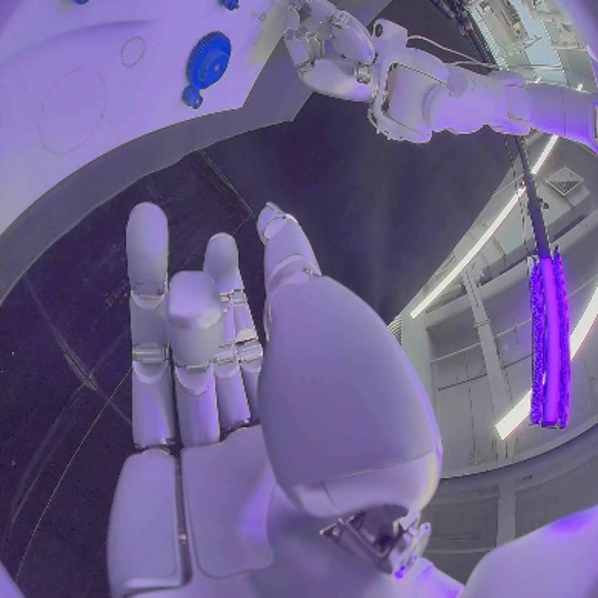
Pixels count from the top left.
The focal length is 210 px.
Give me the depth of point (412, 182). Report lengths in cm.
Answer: About 93 cm.
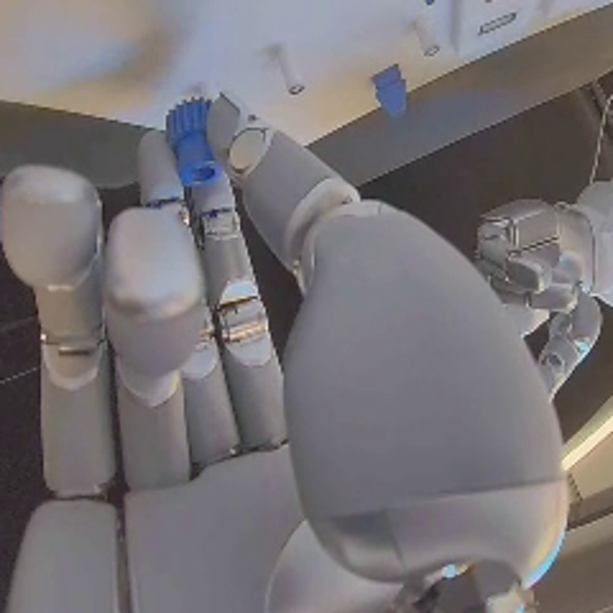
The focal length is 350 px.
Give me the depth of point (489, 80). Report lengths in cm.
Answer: About 29 cm.
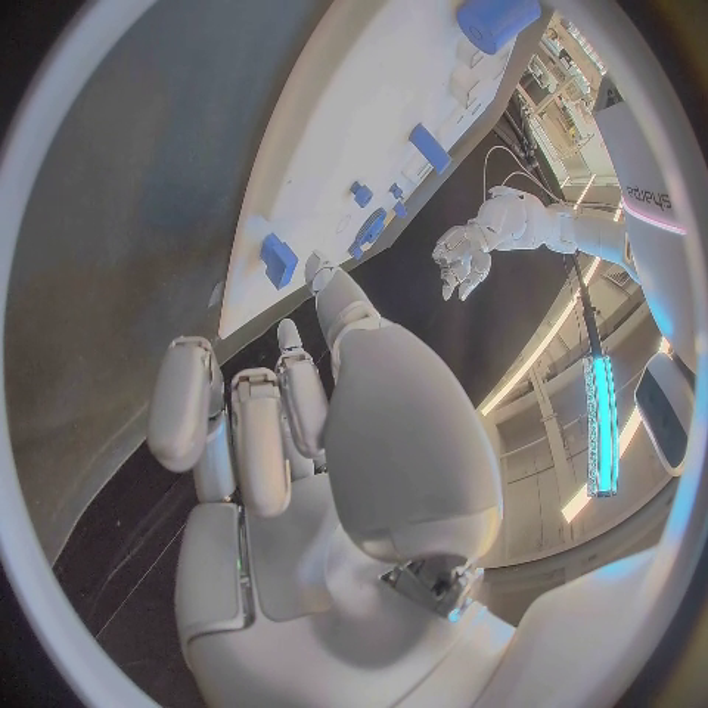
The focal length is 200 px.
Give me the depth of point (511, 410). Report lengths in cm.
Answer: About 218 cm.
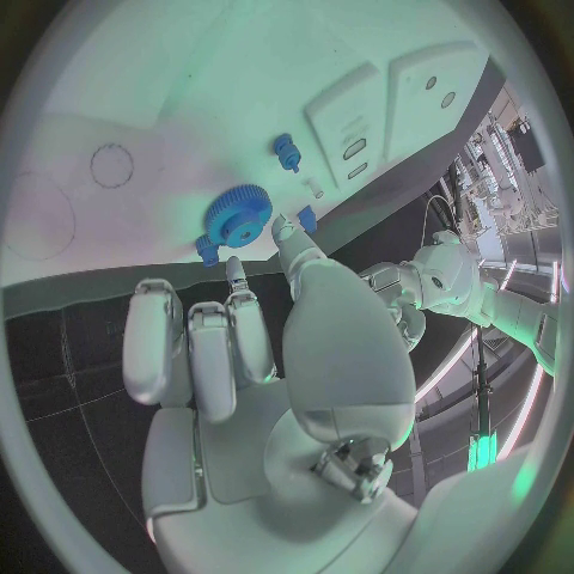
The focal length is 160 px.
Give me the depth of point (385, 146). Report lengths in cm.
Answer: About 12 cm.
